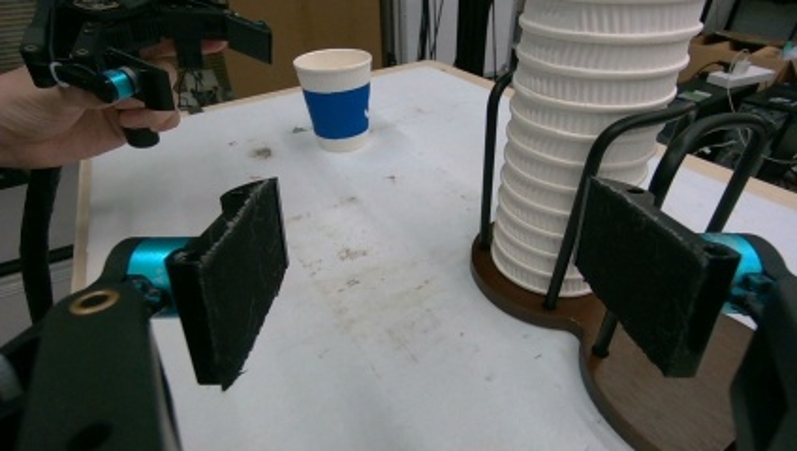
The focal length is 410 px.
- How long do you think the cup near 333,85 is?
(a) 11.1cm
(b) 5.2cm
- (a)
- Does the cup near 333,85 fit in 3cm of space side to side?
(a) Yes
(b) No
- (b)
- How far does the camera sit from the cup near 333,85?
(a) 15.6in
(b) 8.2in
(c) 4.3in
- (a)
